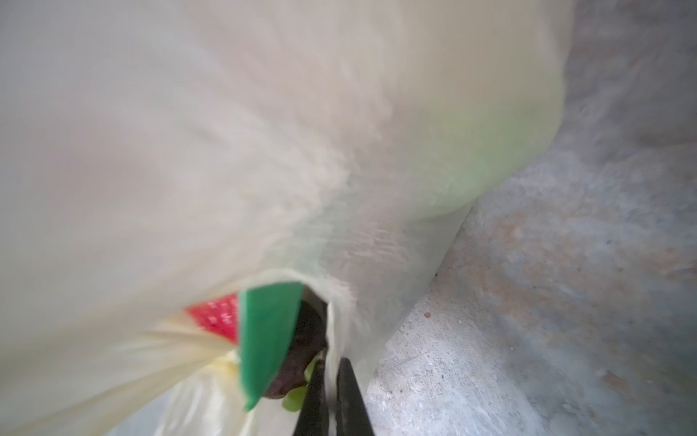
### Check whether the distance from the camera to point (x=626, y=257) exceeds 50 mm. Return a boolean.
True

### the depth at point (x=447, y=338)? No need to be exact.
15 cm

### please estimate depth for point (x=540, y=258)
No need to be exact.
13 cm

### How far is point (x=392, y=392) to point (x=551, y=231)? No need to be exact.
13 cm

